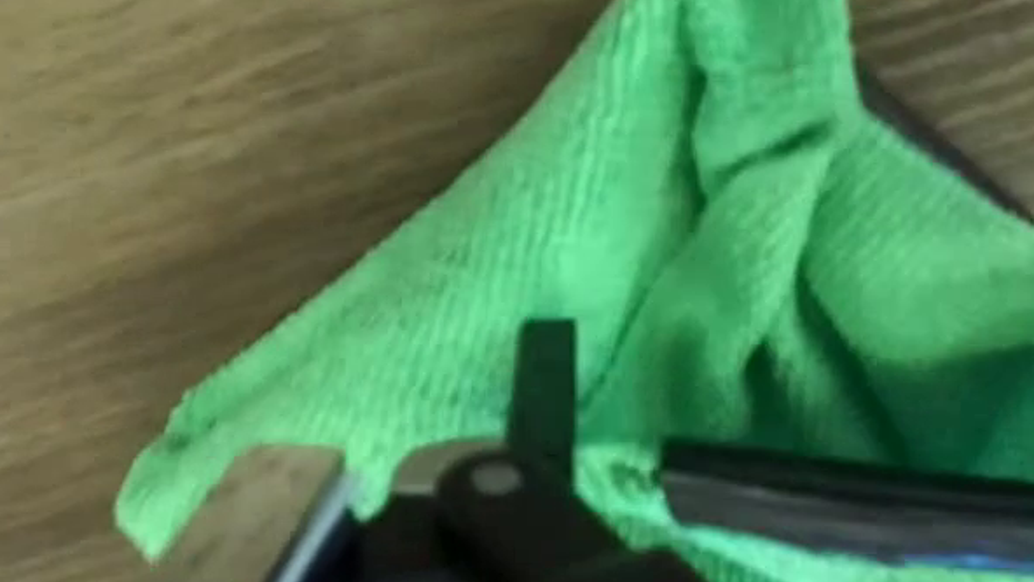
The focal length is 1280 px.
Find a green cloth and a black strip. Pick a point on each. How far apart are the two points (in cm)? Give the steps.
Green cloth: at (503, 284), depth ≈ 16.5 cm
Black strip: at (854, 507), depth ≈ 15.4 cm
Gap across the image ≈ 5.1 cm
Depth gap = 16.5 - 15.4 = 1.1 cm
Total distance = √(gap across the image² + depth gap²) = √(5.1² + 1.1²) = 5.2 cm
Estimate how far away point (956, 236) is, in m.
0.171
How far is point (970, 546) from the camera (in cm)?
15.3
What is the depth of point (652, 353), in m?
0.173
